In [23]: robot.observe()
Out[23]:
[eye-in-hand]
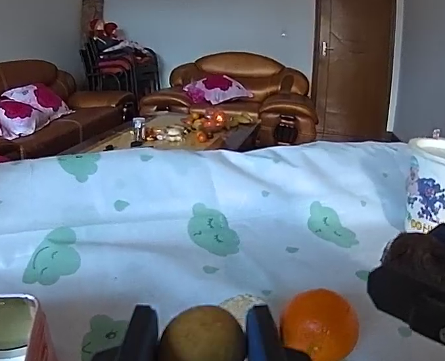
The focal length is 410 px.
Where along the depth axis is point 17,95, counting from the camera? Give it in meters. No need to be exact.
roughly 2.6 m

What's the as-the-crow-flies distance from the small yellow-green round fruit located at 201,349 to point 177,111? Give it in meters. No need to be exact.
roughly 3.3 m

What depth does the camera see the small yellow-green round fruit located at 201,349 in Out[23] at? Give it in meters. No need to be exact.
roughly 0.1 m

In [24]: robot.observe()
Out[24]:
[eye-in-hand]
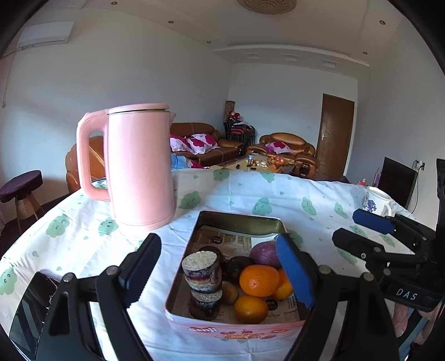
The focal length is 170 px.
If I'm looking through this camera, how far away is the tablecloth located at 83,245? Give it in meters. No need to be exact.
roughly 0.2 m

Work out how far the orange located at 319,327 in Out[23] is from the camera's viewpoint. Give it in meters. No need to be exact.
roughly 0.2 m

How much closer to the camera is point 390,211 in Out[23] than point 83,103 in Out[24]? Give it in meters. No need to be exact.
1.0 m

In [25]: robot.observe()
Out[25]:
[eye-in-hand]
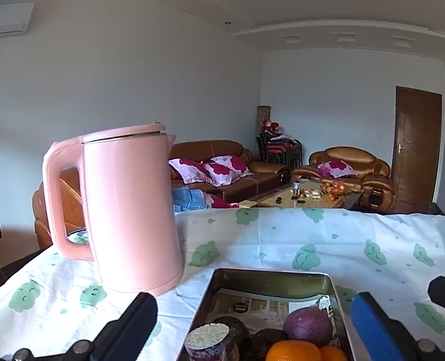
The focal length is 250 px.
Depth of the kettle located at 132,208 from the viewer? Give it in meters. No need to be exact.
roughly 0.3 m

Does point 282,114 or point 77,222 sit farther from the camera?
point 282,114

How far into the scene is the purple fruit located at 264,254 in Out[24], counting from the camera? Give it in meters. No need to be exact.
roughly 0.2 m

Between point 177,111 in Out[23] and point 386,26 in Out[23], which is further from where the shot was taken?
point 386,26 in Out[23]

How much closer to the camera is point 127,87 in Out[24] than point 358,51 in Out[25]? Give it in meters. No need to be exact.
1.6 m

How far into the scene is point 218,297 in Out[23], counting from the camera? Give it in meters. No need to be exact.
roughly 0.3 m

